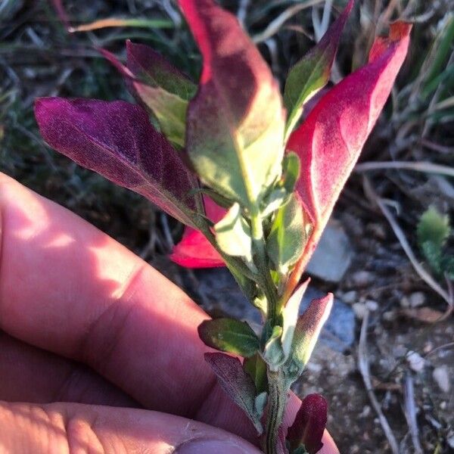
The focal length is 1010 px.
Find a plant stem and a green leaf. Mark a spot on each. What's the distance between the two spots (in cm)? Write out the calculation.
Plant stem: pixel (264, 265), depth ~ 17.2 cm
Green leaf: pixel (306, 337), depth ~ 18.5 cm
Offset across the image ~ 1.6 cm
Depth offset = 18.5 - 17.2 = 1.3 cm
Distance = sqrt(offset across the image**2 + depth offset**2) = sqrt(1.6**2 + 1.3**2) = 2.1 cm
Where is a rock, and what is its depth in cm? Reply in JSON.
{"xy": [239, 307], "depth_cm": 30.1}
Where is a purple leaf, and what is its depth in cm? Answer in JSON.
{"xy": [118, 149], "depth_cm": 17.1}
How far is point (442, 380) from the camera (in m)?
0.281
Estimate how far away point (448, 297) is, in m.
0.289
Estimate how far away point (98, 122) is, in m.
0.171
